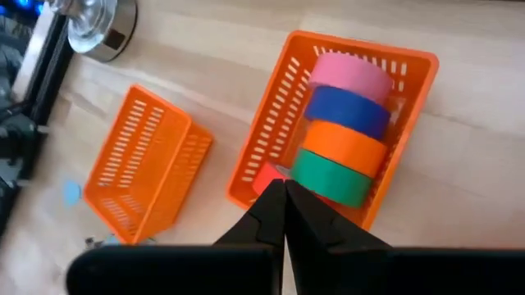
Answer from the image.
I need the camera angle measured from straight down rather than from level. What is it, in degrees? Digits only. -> 28
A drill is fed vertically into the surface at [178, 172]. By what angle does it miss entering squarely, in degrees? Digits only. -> 79
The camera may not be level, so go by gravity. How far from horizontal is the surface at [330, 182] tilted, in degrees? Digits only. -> 16
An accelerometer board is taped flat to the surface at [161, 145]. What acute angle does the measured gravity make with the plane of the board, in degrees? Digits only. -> 89
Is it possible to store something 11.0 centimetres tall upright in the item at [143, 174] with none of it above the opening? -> No.
